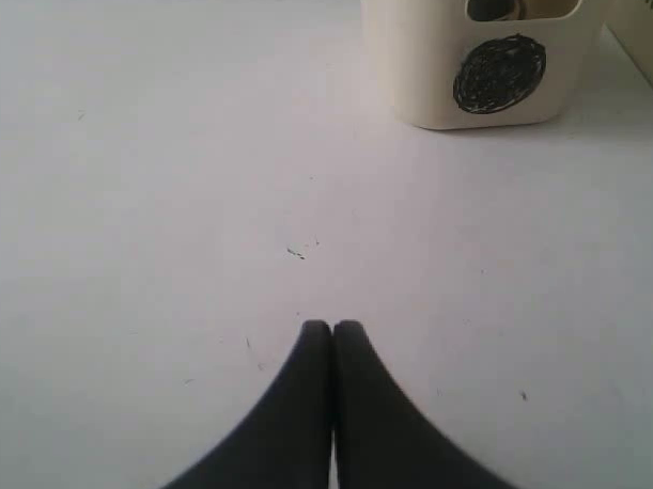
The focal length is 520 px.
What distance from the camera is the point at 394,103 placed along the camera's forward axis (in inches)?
15.93

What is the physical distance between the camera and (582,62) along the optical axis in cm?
36.8

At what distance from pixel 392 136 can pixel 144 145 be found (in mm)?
190

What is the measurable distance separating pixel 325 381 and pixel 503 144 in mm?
346

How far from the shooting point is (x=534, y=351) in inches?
10.42

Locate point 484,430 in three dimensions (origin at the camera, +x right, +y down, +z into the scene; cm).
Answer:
(6.9, 8.1, 23.5)

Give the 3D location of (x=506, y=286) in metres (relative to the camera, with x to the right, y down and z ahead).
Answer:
(0.100, 0.023, 0.296)

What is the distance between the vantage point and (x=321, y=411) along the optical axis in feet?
0.274

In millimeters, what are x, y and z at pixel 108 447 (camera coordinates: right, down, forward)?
(-92, 86, 229)

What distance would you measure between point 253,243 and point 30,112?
0.837 ft

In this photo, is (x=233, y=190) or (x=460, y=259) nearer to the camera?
(x=460, y=259)

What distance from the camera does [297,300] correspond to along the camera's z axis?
0.288 meters

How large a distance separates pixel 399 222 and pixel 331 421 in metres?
0.245

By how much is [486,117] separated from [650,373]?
0.684 ft

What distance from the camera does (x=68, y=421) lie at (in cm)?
23.8

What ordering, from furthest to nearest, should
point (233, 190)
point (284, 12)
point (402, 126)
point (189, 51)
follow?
1. point (284, 12)
2. point (189, 51)
3. point (402, 126)
4. point (233, 190)

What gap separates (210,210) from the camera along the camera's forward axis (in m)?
0.344

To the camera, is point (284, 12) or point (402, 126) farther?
point (284, 12)

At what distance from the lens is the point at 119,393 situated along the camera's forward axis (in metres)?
0.248

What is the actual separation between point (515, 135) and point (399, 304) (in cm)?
19.7

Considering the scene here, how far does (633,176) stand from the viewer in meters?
0.367

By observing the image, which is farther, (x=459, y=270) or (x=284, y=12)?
(x=284, y=12)

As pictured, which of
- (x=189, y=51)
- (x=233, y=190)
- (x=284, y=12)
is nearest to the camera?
(x=233, y=190)
